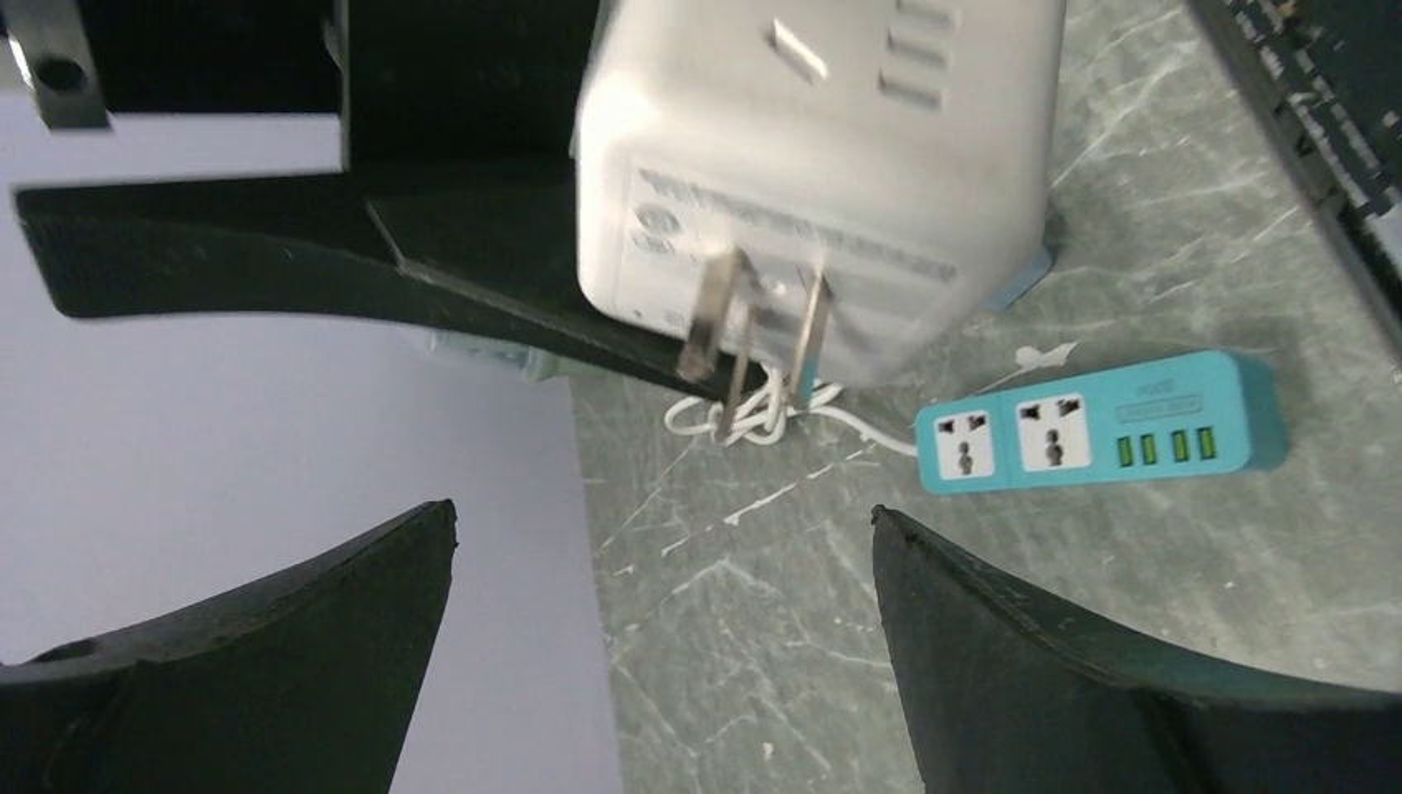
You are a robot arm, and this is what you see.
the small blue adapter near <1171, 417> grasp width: 0.048 m.
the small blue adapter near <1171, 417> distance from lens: 0.290 m.
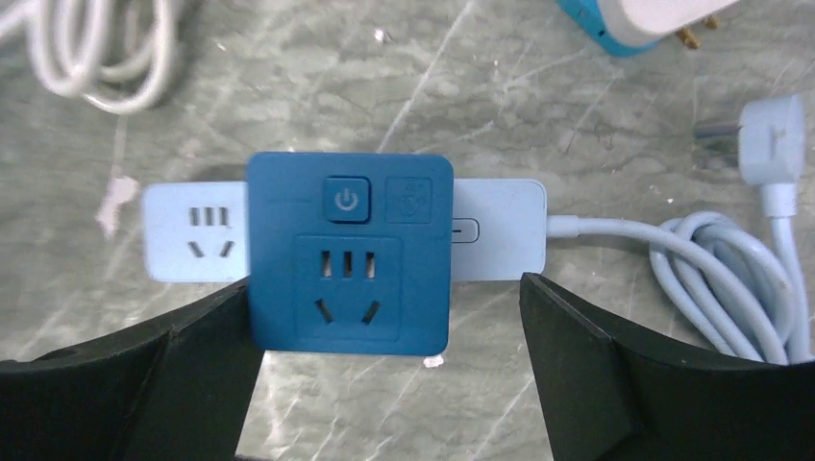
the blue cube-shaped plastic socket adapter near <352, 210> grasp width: 0.057 m.
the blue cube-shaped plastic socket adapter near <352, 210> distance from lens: 0.115 m.
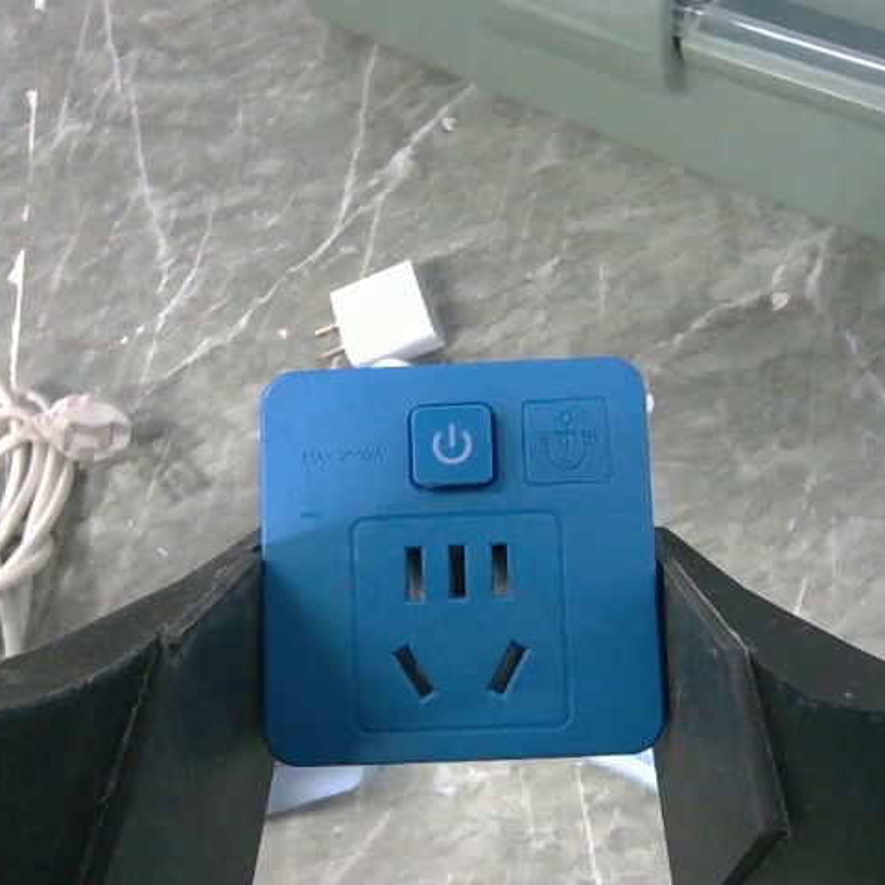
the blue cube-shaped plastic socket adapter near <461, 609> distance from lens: 0.114 m.
